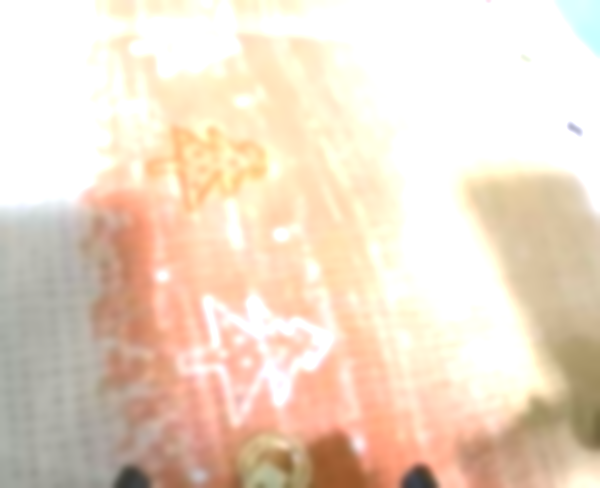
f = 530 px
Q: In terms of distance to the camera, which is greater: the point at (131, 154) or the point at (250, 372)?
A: point at (131, 154)
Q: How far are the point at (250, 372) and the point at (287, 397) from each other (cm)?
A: 1.2
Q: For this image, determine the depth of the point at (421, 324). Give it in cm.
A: 16.6
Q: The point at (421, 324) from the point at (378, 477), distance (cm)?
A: 5.2
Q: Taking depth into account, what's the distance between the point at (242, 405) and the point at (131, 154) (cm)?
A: 9.3
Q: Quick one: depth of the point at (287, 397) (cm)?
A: 14.1
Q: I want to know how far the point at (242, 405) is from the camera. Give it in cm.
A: 13.7
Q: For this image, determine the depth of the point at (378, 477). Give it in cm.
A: 13.6
